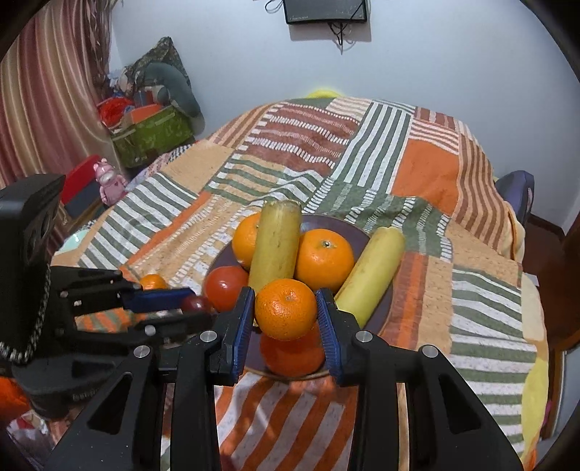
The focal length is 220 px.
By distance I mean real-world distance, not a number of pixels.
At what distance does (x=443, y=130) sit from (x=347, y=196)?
32.1 centimetres

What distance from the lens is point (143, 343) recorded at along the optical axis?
3.86 inches

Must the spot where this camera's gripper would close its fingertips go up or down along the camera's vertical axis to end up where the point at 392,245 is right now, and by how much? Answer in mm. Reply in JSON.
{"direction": "up", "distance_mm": 32}

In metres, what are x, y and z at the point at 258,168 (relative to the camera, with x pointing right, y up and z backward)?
(-0.044, 0.127, -0.381)

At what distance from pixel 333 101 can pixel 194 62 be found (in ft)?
4.090

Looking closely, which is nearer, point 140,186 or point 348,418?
point 348,418

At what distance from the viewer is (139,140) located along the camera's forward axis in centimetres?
108.5

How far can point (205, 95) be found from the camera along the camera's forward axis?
4.001 ft

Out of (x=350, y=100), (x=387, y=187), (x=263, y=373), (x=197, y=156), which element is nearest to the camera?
(x=263, y=373)

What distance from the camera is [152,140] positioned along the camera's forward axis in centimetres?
113.7

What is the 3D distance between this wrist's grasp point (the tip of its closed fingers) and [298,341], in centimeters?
3.2

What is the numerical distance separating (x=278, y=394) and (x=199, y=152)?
1.450 feet

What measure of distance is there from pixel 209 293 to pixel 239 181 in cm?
23.0

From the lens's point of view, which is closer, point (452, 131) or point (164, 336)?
point (164, 336)

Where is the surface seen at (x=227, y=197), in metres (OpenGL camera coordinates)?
(-0.093, 0.071, -0.360)

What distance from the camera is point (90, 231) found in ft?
0.996

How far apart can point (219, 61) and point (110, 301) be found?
1.474 meters

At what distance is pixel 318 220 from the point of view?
265 millimetres

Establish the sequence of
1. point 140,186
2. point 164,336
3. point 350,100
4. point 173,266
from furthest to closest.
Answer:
point 350,100
point 140,186
point 173,266
point 164,336

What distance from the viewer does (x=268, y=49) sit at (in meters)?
0.895

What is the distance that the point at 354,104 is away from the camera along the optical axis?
1.438ft

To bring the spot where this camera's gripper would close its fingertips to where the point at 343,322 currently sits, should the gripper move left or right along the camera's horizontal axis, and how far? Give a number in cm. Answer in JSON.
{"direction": "right", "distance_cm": 2.4}

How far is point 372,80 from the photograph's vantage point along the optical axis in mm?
857

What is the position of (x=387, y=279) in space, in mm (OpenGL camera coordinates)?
(90, -34, -176)

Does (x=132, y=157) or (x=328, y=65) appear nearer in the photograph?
(x=328, y=65)

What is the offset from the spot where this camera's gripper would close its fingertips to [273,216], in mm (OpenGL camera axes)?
(-9, 56, -52)

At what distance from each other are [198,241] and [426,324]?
0.979ft
